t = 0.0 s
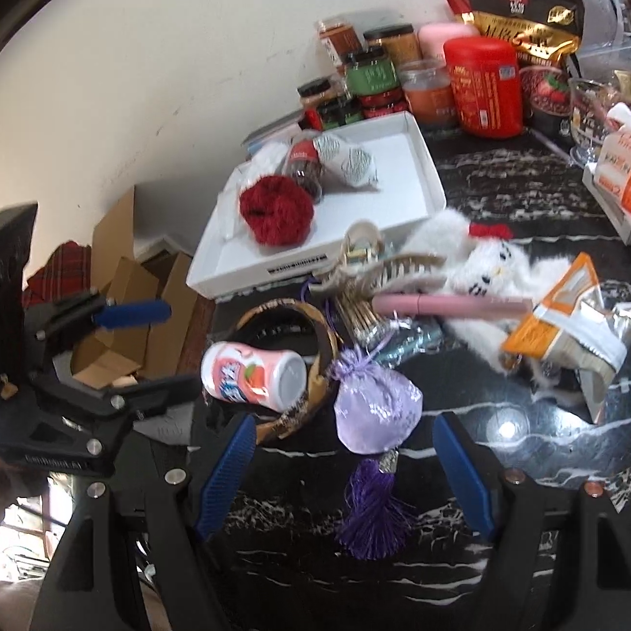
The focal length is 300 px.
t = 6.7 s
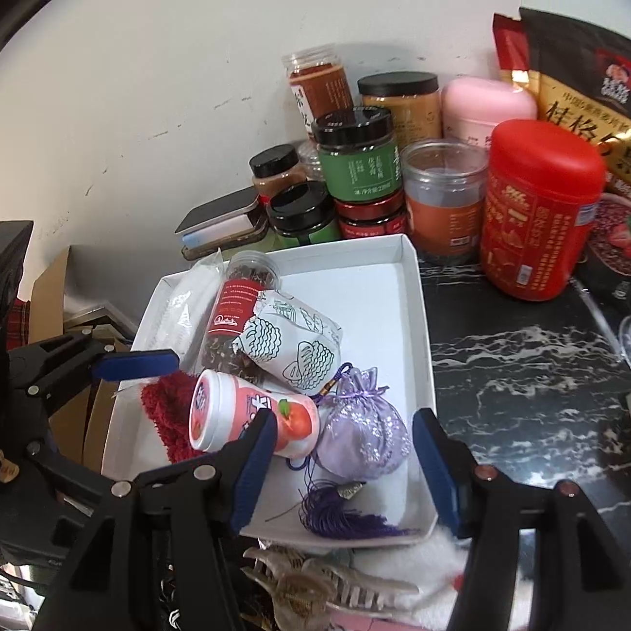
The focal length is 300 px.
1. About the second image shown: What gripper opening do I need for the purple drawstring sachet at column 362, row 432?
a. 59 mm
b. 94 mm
a
